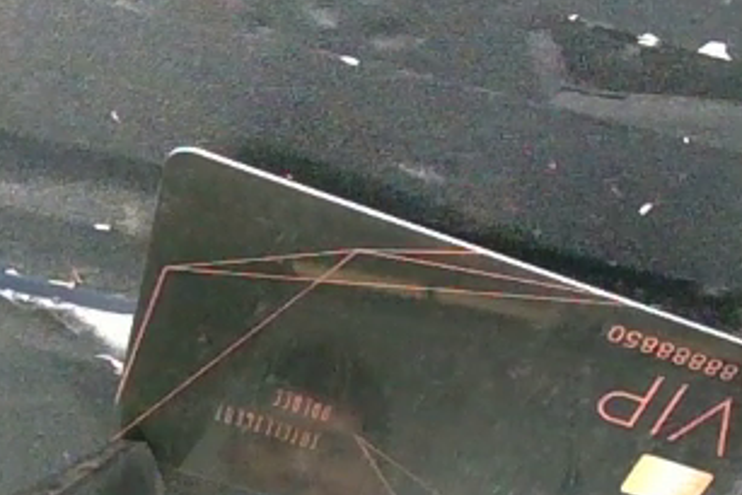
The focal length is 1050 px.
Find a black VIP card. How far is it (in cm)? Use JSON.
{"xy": [378, 373], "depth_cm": 13.7}
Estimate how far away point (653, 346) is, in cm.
13.4
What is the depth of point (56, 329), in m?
0.14
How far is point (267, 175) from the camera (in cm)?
12.4
